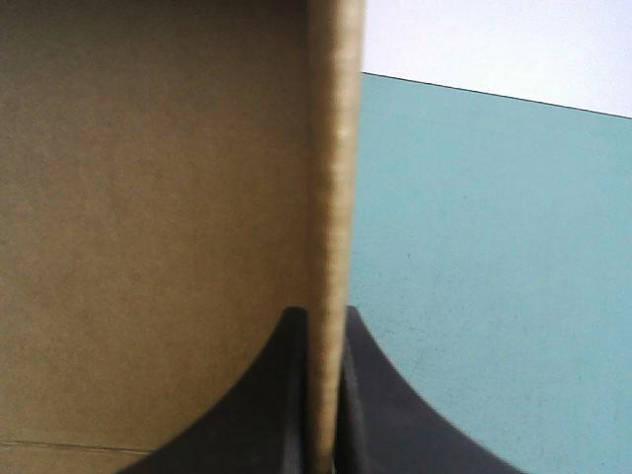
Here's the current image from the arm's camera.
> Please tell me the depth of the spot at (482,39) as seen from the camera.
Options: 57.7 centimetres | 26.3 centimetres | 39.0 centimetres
57.7 centimetres
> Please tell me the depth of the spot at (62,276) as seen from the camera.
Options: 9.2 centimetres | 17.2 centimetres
17.2 centimetres
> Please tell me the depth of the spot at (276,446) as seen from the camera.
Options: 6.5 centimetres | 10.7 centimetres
6.5 centimetres
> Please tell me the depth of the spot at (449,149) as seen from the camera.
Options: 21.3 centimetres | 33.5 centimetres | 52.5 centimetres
52.5 centimetres
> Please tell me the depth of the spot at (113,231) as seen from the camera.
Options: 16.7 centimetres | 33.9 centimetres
16.7 centimetres
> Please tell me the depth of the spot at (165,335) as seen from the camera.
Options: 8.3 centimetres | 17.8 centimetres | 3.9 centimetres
17.8 centimetres
